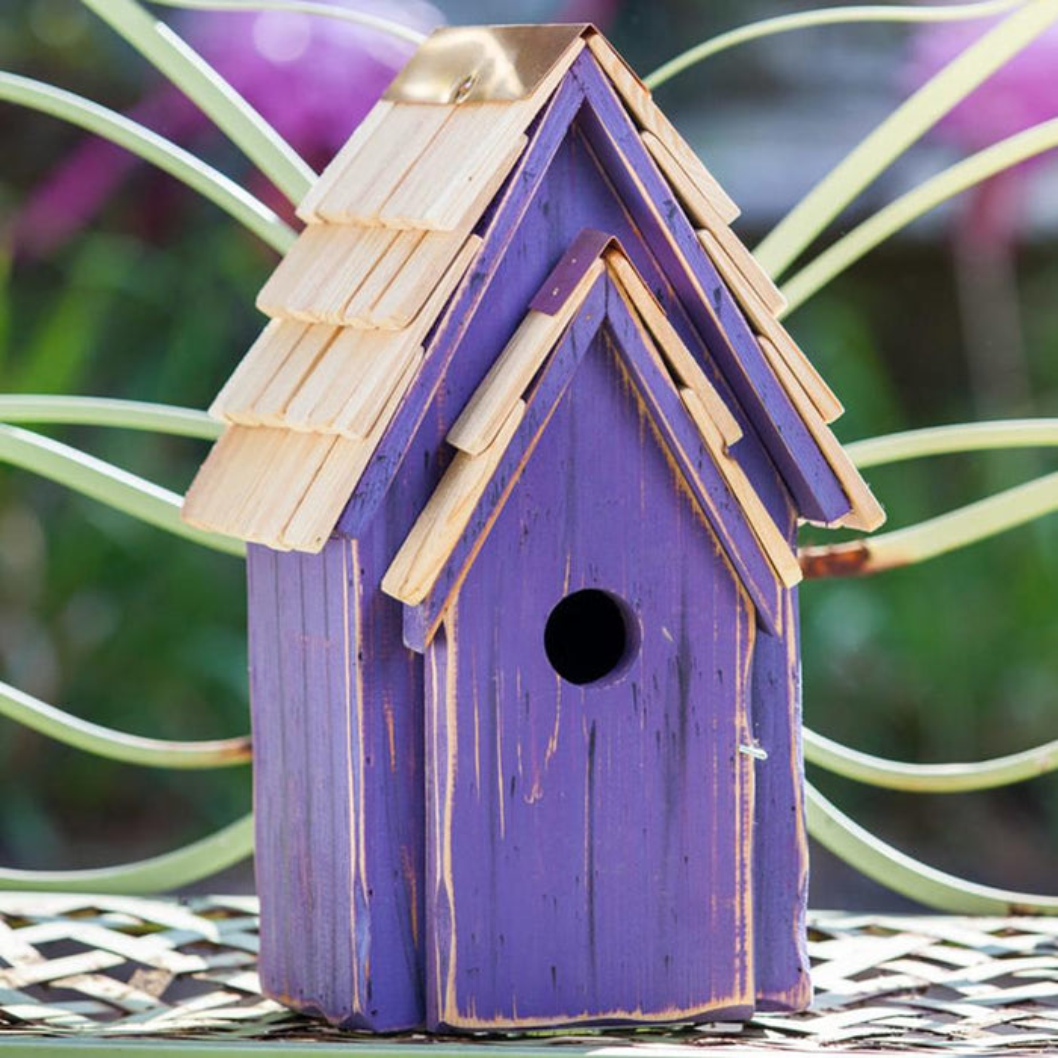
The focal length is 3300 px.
The surface at (108, 894) and the birdhouse front wall at (377, 686): which one is nearer to the camera?
1: the surface at (108, 894)
2: the birdhouse front wall at (377, 686)
Answer: 2
Now find how far the shingled roof at (419, 268) is from the birdhouse at (525, 563).
1: 11.1 cm
2: 5.7 cm
Answer: 1
Say the depth of the birdhouse at (525, 563).
1: 117.7 cm
2: 191.6 cm
Answer: 1
Please tell me the depth of the shingled roof at (419, 268) as seen from the camera.
1: 232.7 cm
2: 58.4 cm
3: 116.6 cm
Answer: 3
please estimate depth for the surface at (718, 897)
1: 57.5 cm
2: 120.9 cm
Answer: 2
From the camera, how far is the birdhouse side wall at (334, 788)?
1: 119.2 cm
2: 253.5 cm
Answer: 1
